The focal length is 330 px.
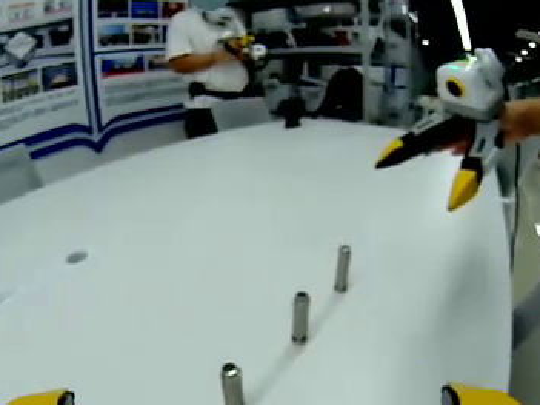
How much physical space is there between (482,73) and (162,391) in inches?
17.79

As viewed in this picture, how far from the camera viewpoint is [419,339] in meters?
0.296

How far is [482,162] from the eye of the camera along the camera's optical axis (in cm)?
29.9

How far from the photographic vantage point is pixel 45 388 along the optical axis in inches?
8.75

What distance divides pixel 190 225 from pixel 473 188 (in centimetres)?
44.3

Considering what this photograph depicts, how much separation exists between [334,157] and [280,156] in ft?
0.552

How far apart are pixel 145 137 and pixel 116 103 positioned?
38.9 cm

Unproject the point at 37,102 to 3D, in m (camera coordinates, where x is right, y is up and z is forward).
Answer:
(-1.466, 0.696, 1.640)

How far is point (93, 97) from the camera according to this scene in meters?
1.972

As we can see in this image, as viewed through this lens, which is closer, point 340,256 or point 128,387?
point 128,387

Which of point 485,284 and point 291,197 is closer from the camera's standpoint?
point 485,284

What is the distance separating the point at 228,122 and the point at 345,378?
148.9 centimetres

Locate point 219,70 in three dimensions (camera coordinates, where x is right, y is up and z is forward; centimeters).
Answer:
(-25.2, 68.9, 157.7)

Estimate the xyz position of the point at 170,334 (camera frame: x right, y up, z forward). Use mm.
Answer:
(-105, -138, 311)

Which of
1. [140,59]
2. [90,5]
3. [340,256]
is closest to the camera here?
[340,256]

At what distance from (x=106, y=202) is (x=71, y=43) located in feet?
5.818

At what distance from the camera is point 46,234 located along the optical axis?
0.538 m

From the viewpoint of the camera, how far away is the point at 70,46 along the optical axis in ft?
5.618

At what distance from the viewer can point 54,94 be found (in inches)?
67.85

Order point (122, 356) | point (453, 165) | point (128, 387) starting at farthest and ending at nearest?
1. point (453, 165)
2. point (122, 356)
3. point (128, 387)

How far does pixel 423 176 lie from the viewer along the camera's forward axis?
0.832m

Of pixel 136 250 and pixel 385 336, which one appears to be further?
pixel 136 250

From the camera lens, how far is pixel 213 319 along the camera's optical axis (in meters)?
0.336
